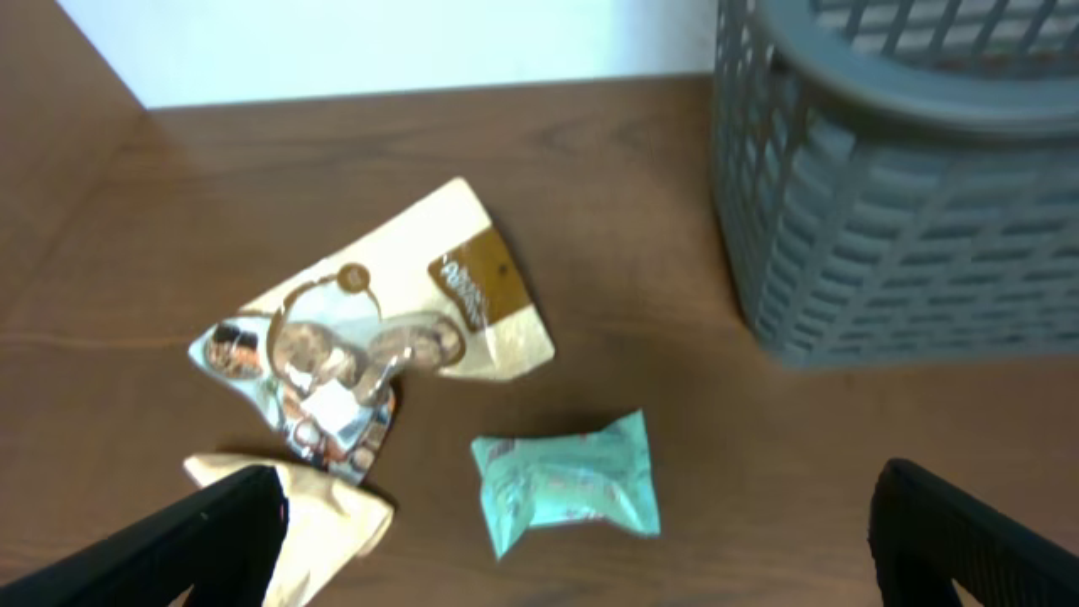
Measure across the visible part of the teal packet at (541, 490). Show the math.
True size ≈ 11.2 cm
Edges: (482, 500), (650, 473)
Size in the image = √((650 - 482)² + (500 - 473)²) = 170 px
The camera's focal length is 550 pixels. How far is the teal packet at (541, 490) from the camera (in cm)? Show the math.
Depth = focal length × true size / size in the image = 550 × 11.2 / 170 = 36.2 cm
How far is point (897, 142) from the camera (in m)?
0.196
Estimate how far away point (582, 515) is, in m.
0.369
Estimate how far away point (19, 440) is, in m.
0.458
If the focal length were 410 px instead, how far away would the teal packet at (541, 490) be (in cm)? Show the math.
Depth = focal length × true size / size in the image = 410 × 11.2 / 170 = 27.0 cm
